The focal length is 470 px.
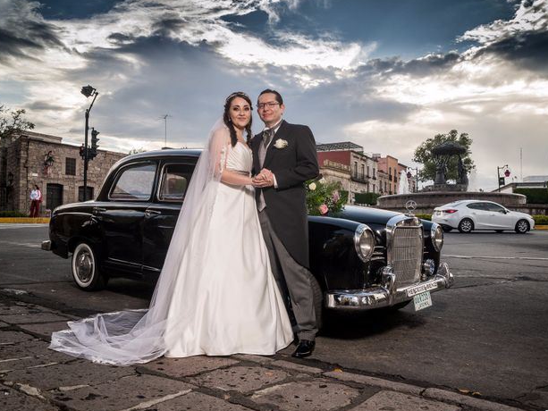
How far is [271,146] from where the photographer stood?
3.72m

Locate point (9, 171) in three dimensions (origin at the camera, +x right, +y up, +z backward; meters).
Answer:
(-20.13, 2.55, -35.68)

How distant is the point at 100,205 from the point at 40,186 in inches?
1283

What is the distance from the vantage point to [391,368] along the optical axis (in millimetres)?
3113

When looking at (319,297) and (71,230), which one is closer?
(319,297)

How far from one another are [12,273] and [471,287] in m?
6.46

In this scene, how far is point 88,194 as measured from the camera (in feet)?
124

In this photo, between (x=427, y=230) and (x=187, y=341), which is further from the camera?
(x=427, y=230)

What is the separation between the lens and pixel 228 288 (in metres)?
3.43

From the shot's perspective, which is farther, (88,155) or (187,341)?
(88,155)

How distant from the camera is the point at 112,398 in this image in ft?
8.00

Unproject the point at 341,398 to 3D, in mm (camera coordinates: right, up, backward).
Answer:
(356, -1024, -2489)

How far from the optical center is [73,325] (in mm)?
3717

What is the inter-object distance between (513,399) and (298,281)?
155cm

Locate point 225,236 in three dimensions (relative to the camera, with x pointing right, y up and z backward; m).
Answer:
(-0.37, -0.23, -3.56)

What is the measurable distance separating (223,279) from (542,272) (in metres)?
6.56

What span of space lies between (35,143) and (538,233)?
3219 cm

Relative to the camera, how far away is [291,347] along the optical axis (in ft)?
11.7

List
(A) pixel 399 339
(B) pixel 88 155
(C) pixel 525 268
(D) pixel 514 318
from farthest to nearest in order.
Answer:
(B) pixel 88 155 > (C) pixel 525 268 > (D) pixel 514 318 > (A) pixel 399 339

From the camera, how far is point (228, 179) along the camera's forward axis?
364cm

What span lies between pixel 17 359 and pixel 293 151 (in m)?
2.37

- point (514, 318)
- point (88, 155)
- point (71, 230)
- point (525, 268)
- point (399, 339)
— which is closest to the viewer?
point (399, 339)

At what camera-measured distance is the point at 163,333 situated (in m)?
3.41
